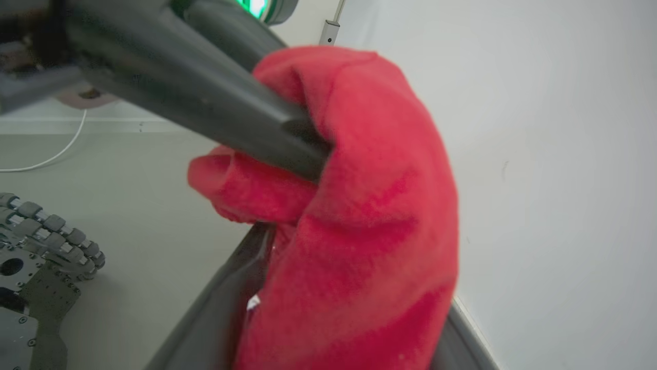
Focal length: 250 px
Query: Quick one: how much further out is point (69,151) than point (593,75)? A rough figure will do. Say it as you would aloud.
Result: nineteen centimetres
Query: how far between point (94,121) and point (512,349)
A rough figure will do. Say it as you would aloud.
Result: one hundred sixteen centimetres
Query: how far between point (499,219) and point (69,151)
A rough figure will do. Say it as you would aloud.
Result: one hundred one centimetres
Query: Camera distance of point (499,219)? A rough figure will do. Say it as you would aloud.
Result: fifty-four centimetres
